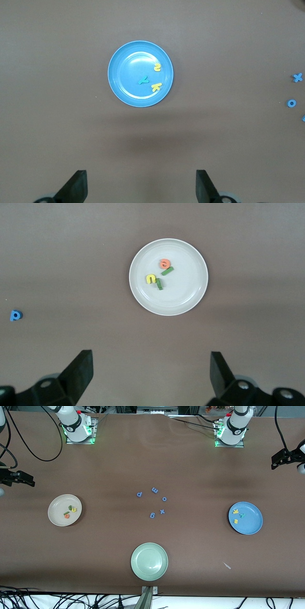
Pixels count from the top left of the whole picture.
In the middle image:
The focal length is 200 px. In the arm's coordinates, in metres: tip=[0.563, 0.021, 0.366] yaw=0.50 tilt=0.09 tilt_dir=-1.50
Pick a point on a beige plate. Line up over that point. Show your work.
Beige plate: at (186, 288)
Going straight down, the gripper lands at: (165, 278)
Offset right in the picture ≈ 0.053 m
Offset up in the picture ≈ -0.026 m
Picture right, in the arm's axes = (cos(yaw), sin(yaw)) = (cos(0.50), sin(0.50)) = (0.878, 0.479)
Picture up, in the arm's axes = (-sin(yaw), cos(yaw)) = (-0.479, 0.878)
Move = offset right × picture right + offset up × picture up = 0.053 × (0.878, 0.479) + (-0.026) × (-0.479, 0.878) = (0.059, 0.003) m
New position = tip + move = (0.563, 0.021) + (0.059, 0.003) = (0.622, 0.024) m
Distance to move = √(0.059² + 0.003²) = 0.059 m
Already lined up (within 0.02 m)? 0.059 ≥ 0.02, so no
